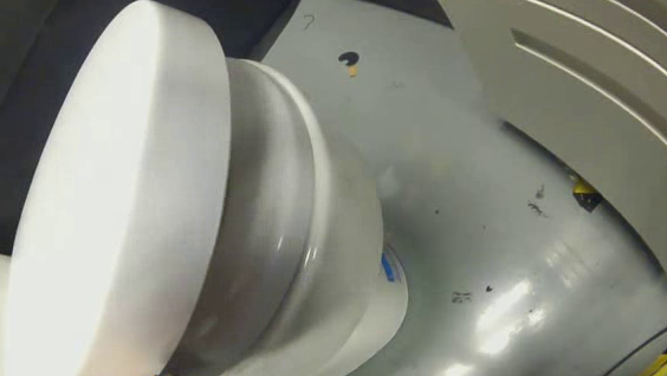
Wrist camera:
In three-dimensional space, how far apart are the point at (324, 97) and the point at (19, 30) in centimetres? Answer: 74.7 cm
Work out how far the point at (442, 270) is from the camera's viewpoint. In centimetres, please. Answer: 52.0 cm
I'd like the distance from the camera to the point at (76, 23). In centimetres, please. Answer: 71.4 cm
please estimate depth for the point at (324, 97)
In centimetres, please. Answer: 81.3 cm
